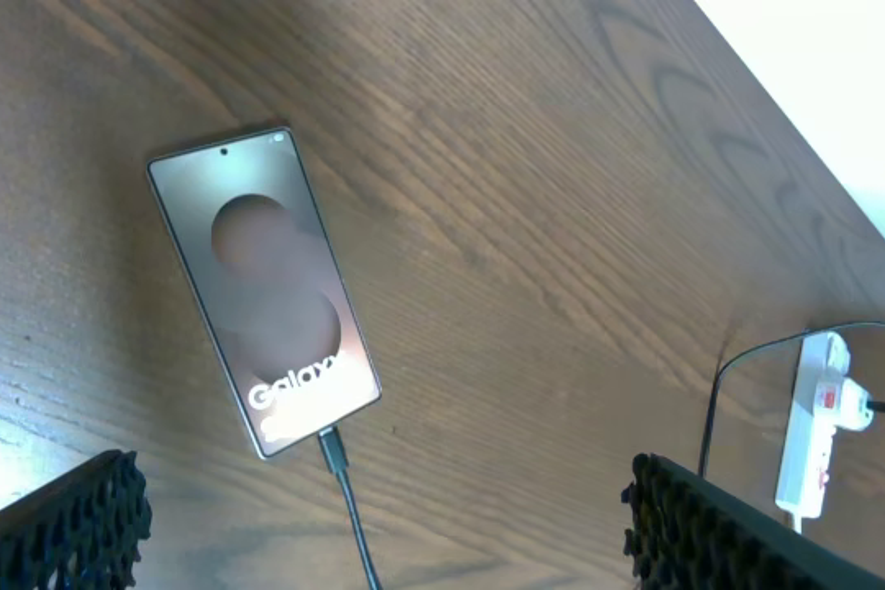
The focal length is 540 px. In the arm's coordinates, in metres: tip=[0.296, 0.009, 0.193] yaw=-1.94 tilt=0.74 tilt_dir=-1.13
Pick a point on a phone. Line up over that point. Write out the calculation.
Phone: pixel (233, 190)
Spot straight below the gripper: (182, 378)
Gap right in the image ~ 0.019 m
Gap up in the image ~ 0.094 m
Image right, in the arm's axes = (cos(yaw), sin(yaw)) = (cos(-1.94), sin(-1.94)) = (-0.361, -0.933)
Image up, in the arm's axes = (-sin(yaw), cos(yaw)) = (0.933, -0.361)
Move = gap right * image right + gap up * image up = 0.019 * (-0.361, -0.933) + 0.094 * (0.933, -0.361) = (0.081, -0.052) m
Target = tip + move = (0.296, 0.009) + (0.081, -0.052) = (0.377, -0.043) m
Distance to move = sqrt(0.081**2 + (-0.052)**2) = 0.096 m
Lined up before the move (within 0.02 m)? 0.096 >= 0.02, so no
